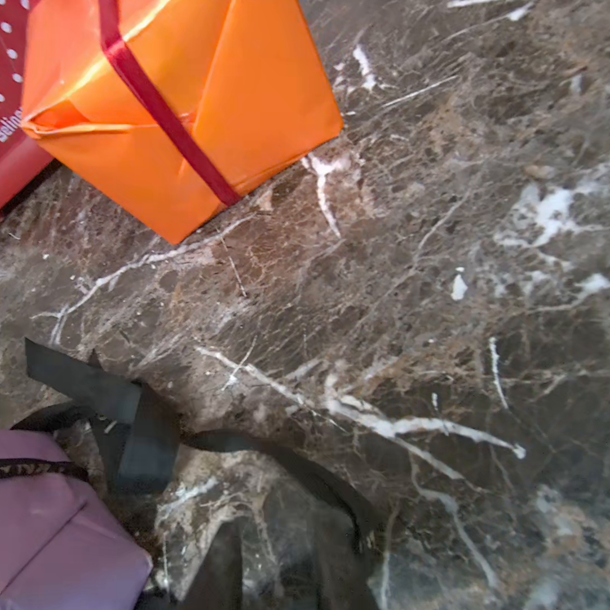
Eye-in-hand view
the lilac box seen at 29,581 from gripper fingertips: 12 cm.
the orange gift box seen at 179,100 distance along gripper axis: 15 cm.
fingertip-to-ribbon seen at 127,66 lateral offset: 7 cm left.
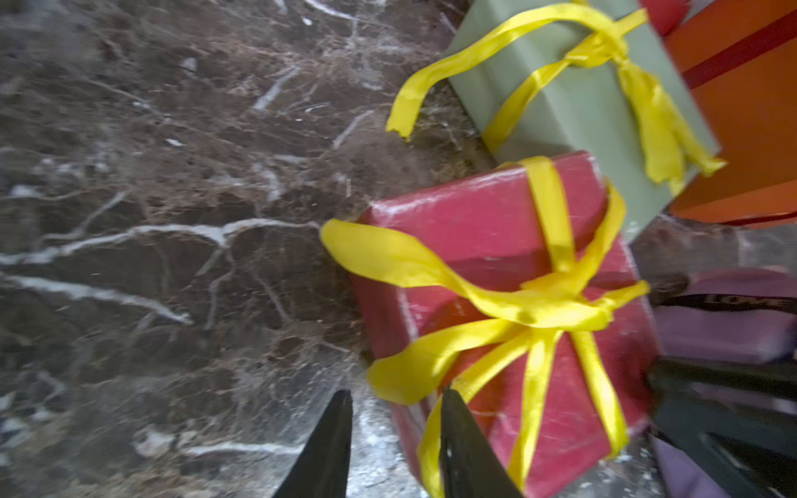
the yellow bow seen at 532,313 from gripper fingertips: 6 cm.
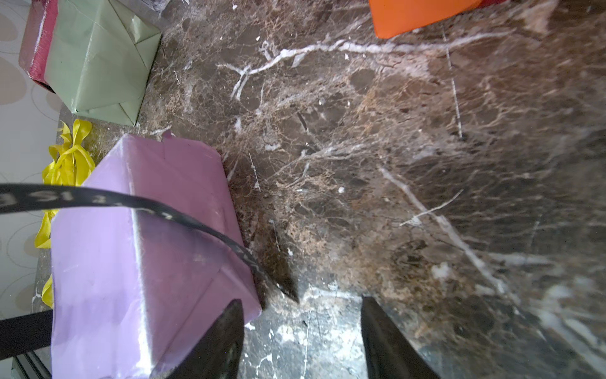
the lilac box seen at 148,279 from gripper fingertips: 8 cm.
